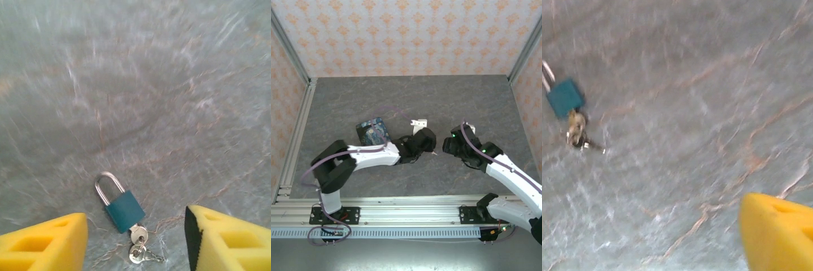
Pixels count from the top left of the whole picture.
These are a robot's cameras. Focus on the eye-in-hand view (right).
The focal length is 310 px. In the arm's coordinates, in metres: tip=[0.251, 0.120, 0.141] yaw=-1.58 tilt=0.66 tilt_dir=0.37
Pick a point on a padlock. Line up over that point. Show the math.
Padlock: pixel (565, 97)
Going straight down, the gripper lands at: (689, 168)
Gap right in the picture ≈ -0.096 m
Gap up in the picture ≈ 0.054 m
Picture right, in the arm's axes = (cos(yaw), sin(yaw)) = (cos(-1.58), sin(-1.58)) = (-0.009, -1.000)
Picture up, in the arm's axes = (-sin(yaw), cos(yaw)) = (1.000, -0.009)
Move = gap right · picture right + gap up · picture up = -0.096 · (-0.009, -1.000) + 0.054 · (1.000, -0.009) = (0.055, 0.096) m
Goal = tip + move = (0.251, 0.120) + (0.055, 0.096) = (0.306, 0.216) m
Distance to move = √(0.055² + 0.096²) = 0.111 m
Already lined up (within 0.02 m)? 0.111 ≥ 0.02, so no
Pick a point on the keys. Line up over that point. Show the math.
Keys: pixel (576, 132)
Going straight down, the gripper lands at: (689, 168)
Gap right in the picture ≈ -0.088 m
Gap up in the picture ≈ 0.026 m
Picture right, in the arm's axes = (cos(yaw), sin(yaw)) = (cos(-1.58), sin(-1.58)) = (-0.009, -1.000)
Picture up, in the arm's axes = (-sin(yaw), cos(yaw)) = (1.000, -0.009)
Move = gap right · picture right + gap up · picture up = -0.088 · (-0.009, -1.000) + 0.026 · (1.000, -0.009) = (0.027, 0.088) m
Goal = tip + move = (0.251, 0.120) + (0.027, 0.088) = (0.278, 0.208) m
Distance to move = √(0.027² + 0.088²) = 0.092 m
Already lined up (within 0.02 m)? 0.092 ≥ 0.02, so no
